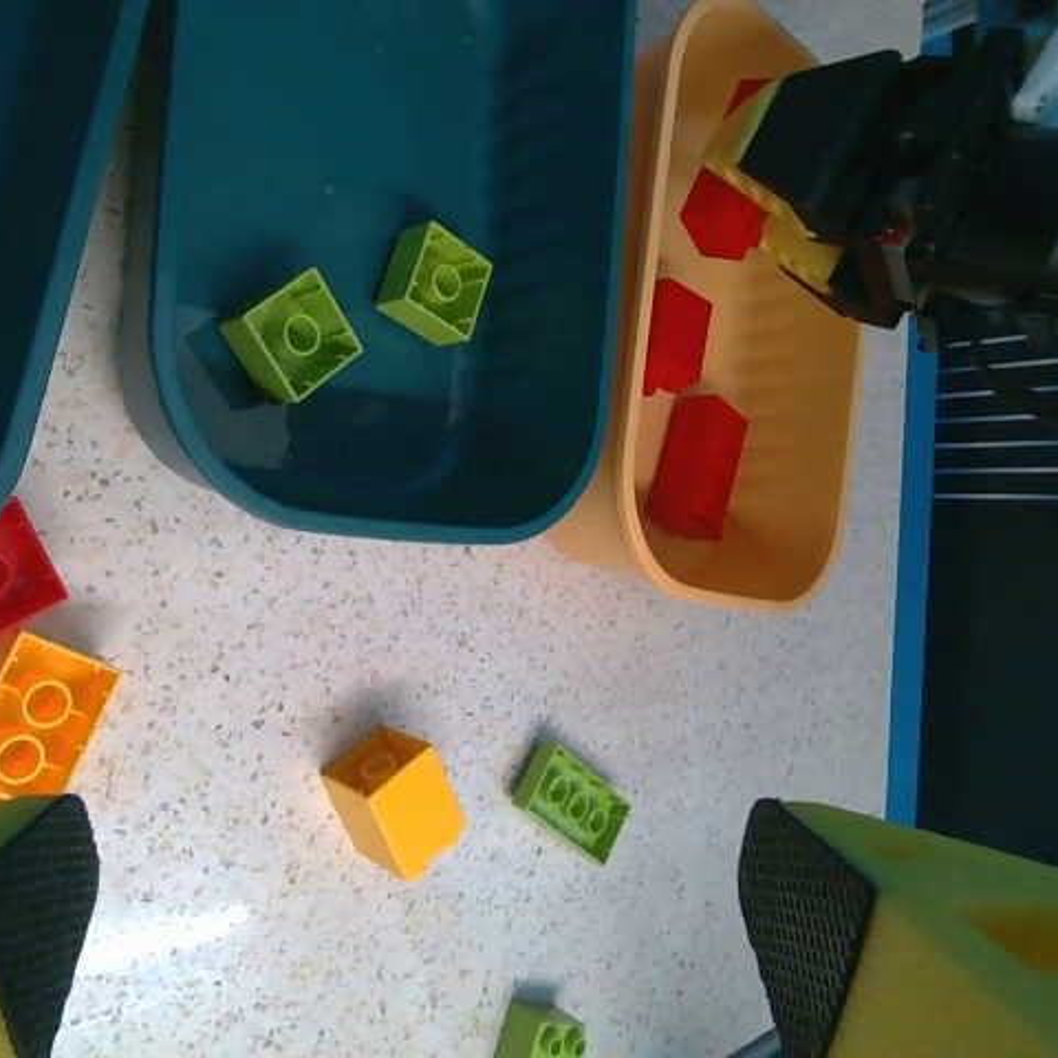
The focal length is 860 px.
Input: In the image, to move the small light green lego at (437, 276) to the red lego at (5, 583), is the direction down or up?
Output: Down.
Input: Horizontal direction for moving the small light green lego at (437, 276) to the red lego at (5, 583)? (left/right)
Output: Left.
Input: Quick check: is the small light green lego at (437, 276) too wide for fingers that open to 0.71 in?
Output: Yes.
